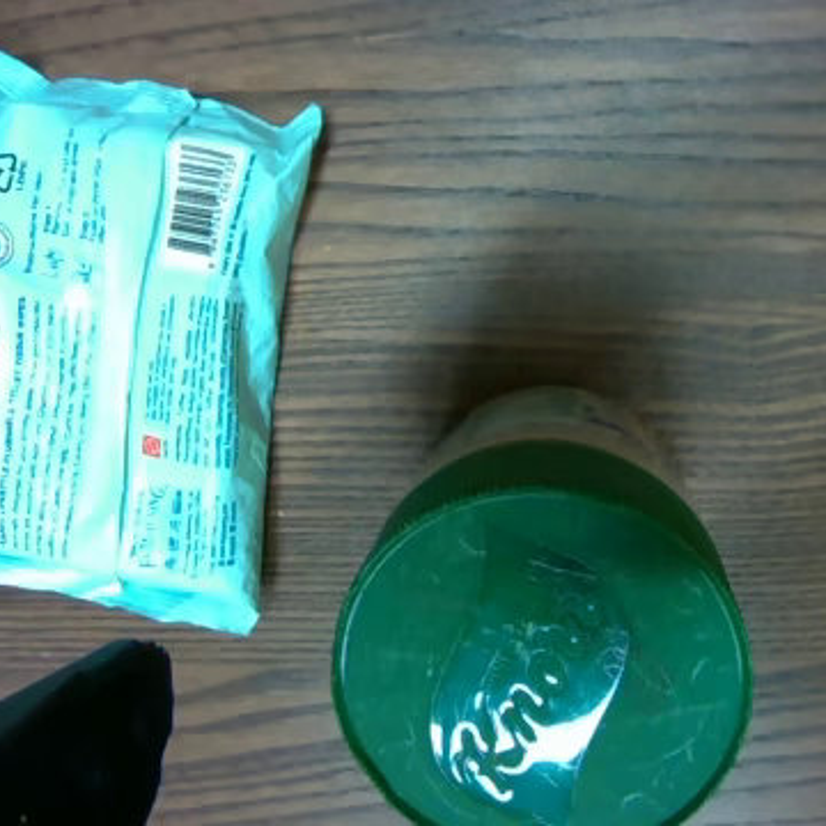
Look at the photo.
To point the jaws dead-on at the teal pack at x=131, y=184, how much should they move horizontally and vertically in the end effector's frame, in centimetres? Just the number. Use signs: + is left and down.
(9.0, -4.8)
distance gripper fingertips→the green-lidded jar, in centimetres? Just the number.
1.9
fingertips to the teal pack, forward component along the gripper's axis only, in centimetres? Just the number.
10.1
